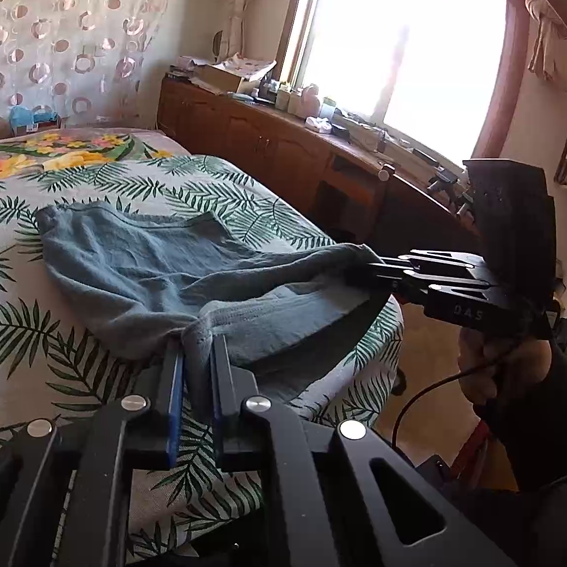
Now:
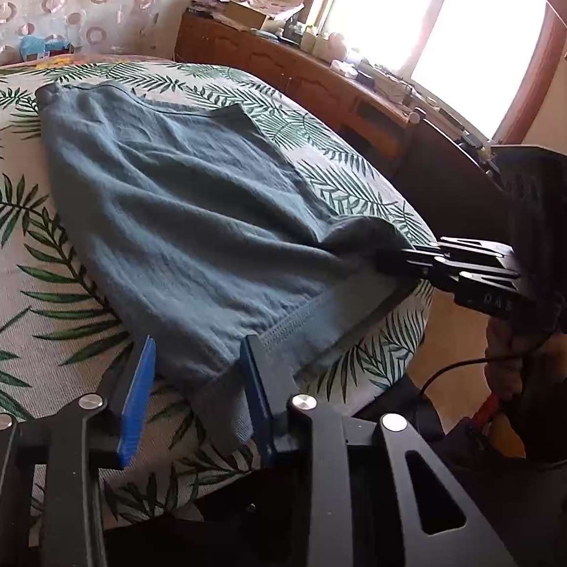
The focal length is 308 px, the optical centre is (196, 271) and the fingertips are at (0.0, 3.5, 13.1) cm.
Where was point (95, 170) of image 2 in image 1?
[95, 298]
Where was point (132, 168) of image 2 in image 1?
[124, 293]
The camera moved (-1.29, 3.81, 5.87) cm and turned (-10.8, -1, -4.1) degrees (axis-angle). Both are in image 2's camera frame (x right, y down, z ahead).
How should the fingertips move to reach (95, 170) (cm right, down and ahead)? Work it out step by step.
Same point in image 1: (95, 298)
Lens distortion: too large to triangulate
Estimated depth ≈ 17.7 cm
Right of the camera ≈ -6.3 cm
Down from the camera ≈ -6.2 cm
Offset = (right, down, depth) - fingertips = (-6.3, -6.2, 17.7) - (0.0, 3.5, 13.1) = (-6.3, -9.7, 4.6) cm
Is that point where the fingertips would close? no
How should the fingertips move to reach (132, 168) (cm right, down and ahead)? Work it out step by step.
Same point in image 1: (124, 293)
Lens distortion: too large to triangulate
Estimated depth ≈ 19.0 cm
Right of the camera ≈ -4.2 cm
Down from the camera ≈ -6.7 cm
Offset = (right, down, depth) - fingertips = (-4.2, -6.7, 19.0) - (0.0, 3.5, 13.1) = (-4.2, -10.2, 5.9) cm
Is that point where the fingertips would close? no
